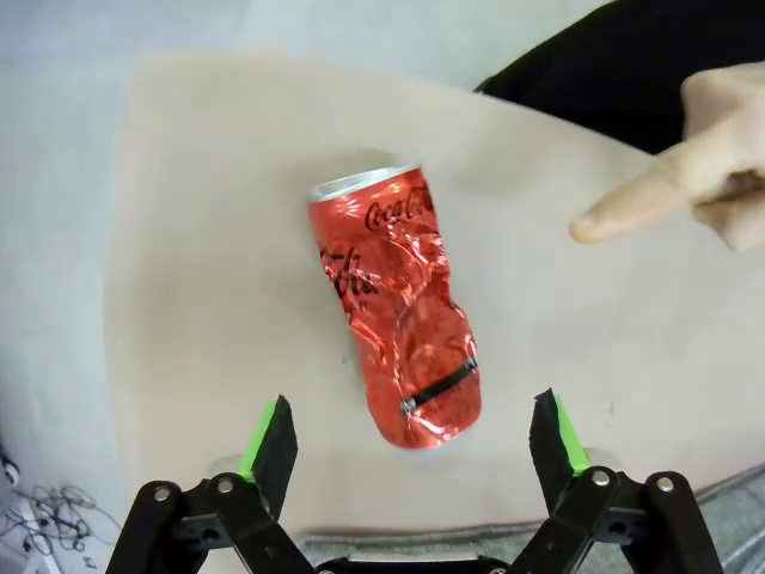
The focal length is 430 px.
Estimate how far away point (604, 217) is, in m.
0.152
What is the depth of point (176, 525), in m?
0.085
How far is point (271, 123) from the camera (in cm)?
18.5
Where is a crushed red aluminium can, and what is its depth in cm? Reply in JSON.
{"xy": [373, 218], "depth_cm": 15.9}
